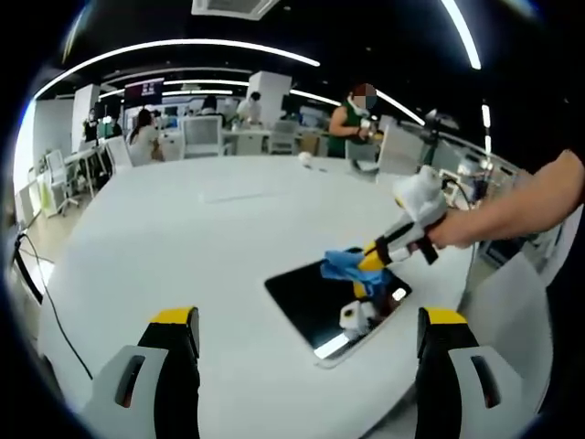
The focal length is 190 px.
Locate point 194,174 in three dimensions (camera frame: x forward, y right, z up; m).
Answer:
(0.708, -0.454, 0.208)

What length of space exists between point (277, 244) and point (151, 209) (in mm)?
376

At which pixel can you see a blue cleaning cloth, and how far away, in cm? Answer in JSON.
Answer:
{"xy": [343, 265], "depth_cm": 33.1}

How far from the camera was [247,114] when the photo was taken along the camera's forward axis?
10.071ft

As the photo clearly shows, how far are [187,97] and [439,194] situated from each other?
22.053 feet

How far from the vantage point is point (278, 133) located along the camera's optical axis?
286.7cm

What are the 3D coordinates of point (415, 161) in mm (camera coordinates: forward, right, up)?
(1477, 1015, 562)

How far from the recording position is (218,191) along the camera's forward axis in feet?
1.90

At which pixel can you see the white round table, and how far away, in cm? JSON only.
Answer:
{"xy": [201, 229], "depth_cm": 39.0}

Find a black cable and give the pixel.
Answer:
(59, 326)

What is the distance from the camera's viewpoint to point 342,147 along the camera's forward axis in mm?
1663

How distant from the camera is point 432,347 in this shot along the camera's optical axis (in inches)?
2.34

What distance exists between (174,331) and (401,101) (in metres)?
6.36

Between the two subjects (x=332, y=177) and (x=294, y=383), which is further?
(x=332, y=177)

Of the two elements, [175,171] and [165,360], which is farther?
[175,171]

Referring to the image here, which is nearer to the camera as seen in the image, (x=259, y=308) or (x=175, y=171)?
(x=259, y=308)

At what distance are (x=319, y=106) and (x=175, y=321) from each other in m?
6.33

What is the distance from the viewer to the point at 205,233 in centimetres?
37.9

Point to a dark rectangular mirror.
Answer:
(315, 297)

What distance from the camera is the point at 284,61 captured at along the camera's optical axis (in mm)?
3948

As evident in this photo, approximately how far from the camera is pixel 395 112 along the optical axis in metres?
4.83
